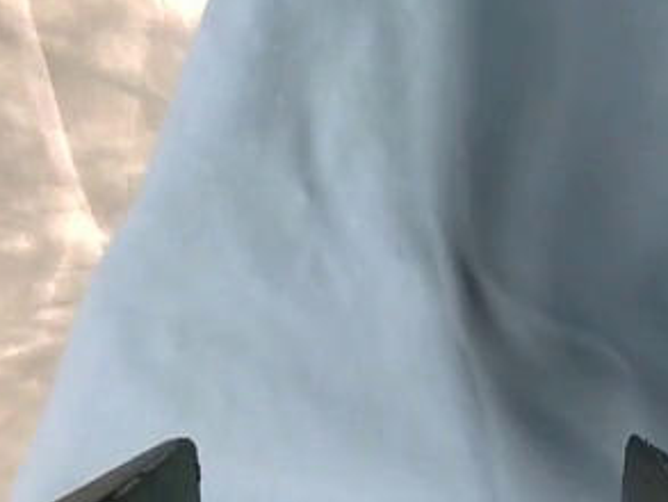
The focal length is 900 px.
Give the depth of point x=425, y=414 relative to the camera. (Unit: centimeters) 20.6 cm
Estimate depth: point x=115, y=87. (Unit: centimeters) 21.8 cm
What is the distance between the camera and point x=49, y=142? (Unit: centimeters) 23.2 cm
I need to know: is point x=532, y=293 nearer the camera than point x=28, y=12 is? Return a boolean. true
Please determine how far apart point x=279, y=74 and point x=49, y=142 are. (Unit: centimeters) 6.9 cm
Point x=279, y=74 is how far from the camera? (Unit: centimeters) 19.8 cm
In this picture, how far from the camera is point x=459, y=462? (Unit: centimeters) 20.5 cm
